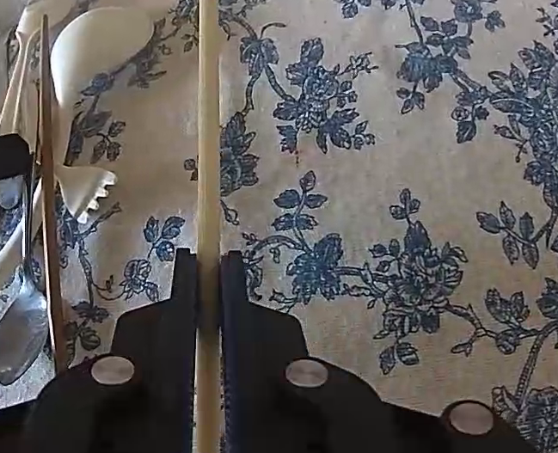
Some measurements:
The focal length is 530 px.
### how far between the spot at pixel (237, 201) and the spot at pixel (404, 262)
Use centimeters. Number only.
6.6

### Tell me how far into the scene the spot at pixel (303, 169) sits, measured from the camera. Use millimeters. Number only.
198

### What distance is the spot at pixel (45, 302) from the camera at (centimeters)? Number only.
19.7

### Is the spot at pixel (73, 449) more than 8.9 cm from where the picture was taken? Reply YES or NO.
NO

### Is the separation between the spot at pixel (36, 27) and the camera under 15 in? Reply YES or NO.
YES

